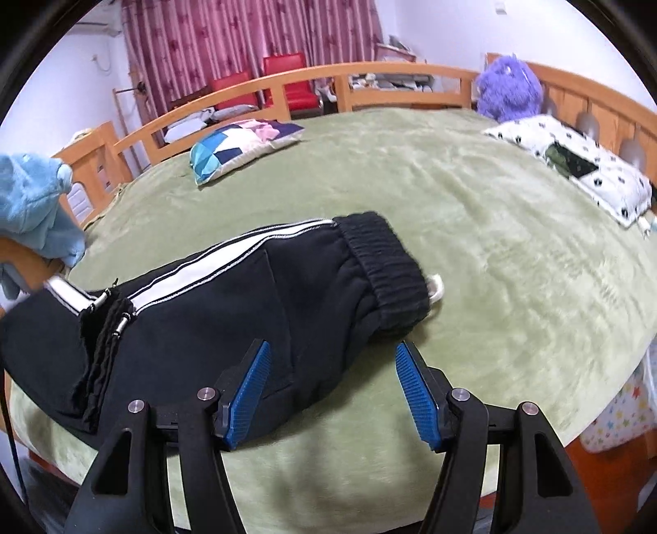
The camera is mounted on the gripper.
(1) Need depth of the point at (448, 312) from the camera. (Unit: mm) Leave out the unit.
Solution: 236
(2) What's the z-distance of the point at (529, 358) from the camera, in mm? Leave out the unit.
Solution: 179
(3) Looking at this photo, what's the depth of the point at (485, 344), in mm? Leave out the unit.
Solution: 203
